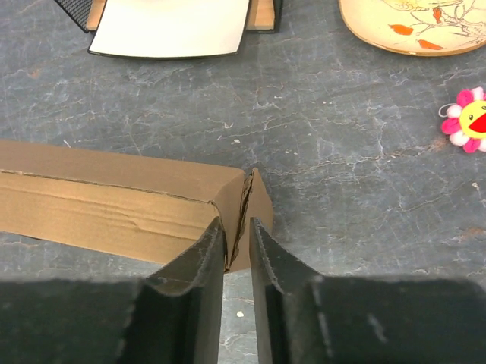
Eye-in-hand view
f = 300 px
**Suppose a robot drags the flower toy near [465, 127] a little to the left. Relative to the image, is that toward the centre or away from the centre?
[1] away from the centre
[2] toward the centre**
[2]

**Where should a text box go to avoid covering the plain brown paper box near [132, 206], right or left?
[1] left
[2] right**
[2]

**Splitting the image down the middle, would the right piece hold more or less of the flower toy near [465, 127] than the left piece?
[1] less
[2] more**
[2]

